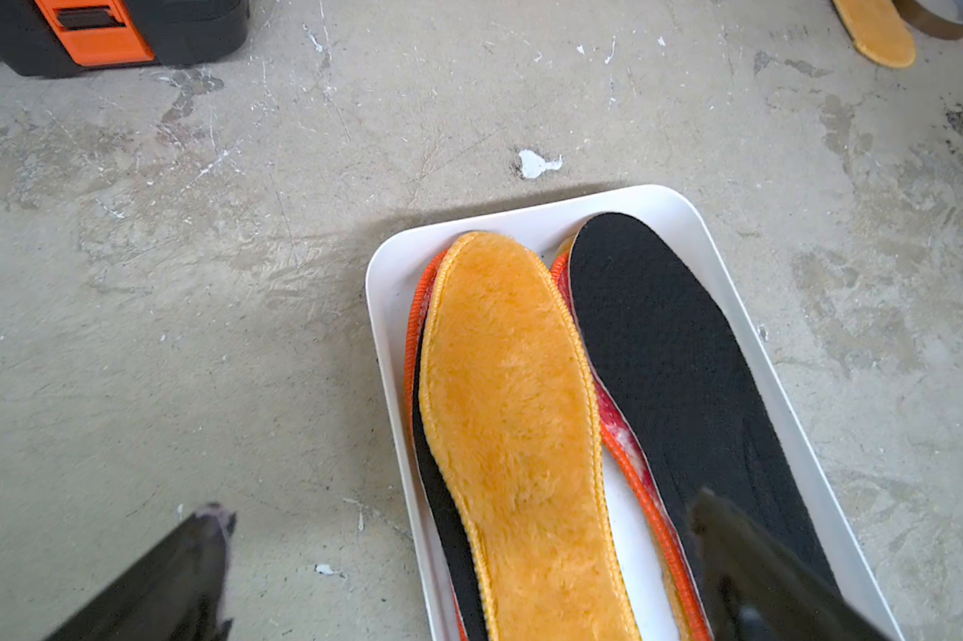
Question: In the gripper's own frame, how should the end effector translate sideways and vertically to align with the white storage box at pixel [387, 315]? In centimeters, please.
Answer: Shift 4 centimeters left and 5 centimeters down.

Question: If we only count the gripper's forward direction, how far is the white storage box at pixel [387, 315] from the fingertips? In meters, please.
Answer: 0.15 meters.

